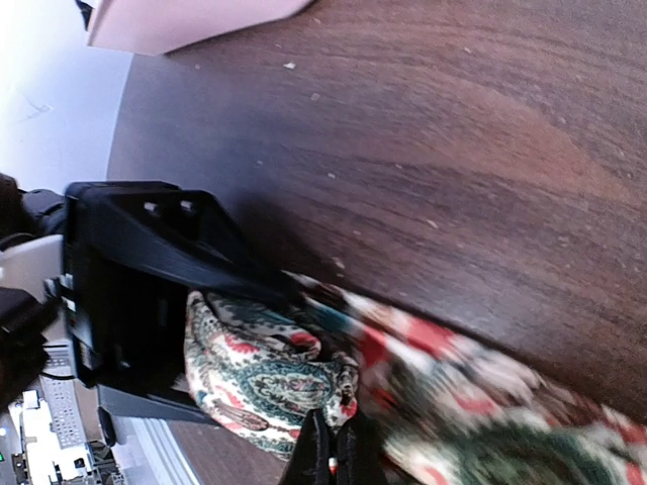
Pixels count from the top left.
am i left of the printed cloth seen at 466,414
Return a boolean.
true

